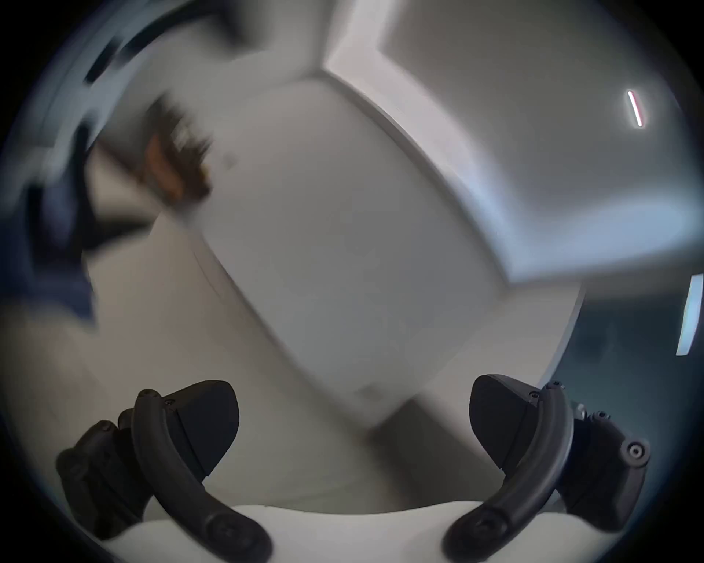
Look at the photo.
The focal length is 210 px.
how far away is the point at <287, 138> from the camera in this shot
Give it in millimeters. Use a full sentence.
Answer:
Looking through the camera, the point at <287, 138> is about 1516 mm away.
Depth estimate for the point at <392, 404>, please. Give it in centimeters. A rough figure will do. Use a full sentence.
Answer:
In this image, the depth of the point at <392, 404> is roughly 144 cm.
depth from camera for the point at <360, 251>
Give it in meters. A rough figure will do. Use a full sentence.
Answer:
From where the picture was taken, the point at <360, 251> is about 1.53 m away.
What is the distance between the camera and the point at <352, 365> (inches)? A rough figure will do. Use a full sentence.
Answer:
The point at <352, 365> sits 57 in from the camera.
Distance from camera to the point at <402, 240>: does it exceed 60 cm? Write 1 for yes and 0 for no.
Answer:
1
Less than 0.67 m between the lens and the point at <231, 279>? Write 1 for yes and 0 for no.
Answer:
0
